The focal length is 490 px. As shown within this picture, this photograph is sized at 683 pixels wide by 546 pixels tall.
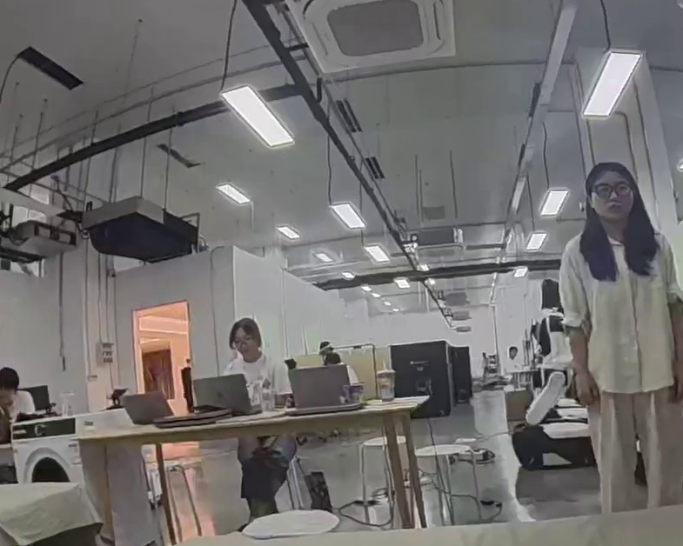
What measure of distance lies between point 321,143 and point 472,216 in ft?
10.43

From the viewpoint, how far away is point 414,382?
25.633ft

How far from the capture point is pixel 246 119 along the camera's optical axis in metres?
4.72

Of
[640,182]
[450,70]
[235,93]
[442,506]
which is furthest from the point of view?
[450,70]

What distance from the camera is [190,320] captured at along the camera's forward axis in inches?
292.51

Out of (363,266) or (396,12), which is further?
(363,266)

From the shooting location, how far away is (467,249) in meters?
8.63

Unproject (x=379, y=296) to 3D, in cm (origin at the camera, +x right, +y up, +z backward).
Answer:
(65.7, -39.6, -864.1)

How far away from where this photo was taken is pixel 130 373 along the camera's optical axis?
7483 millimetres

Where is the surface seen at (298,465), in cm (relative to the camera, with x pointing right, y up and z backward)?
(-30.6, -119.7, -300.4)

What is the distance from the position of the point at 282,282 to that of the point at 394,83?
3633 mm

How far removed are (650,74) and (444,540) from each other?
6.98 meters

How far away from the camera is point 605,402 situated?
148.1cm

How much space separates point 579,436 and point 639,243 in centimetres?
240.4

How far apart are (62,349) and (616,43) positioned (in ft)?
28.88

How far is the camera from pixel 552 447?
339.2 cm

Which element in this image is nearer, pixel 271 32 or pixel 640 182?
pixel 271 32

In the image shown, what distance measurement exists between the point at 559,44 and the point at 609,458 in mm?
4526

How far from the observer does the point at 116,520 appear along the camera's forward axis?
230.0cm

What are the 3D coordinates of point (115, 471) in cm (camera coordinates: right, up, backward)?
(-128.2, -96.6, -242.1)

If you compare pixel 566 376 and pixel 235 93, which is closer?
pixel 566 376

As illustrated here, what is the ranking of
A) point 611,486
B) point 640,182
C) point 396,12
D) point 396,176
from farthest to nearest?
1. point 396,176
2. point 640,182
3. point 396,12
4. point 611,486

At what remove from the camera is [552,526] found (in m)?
0.97
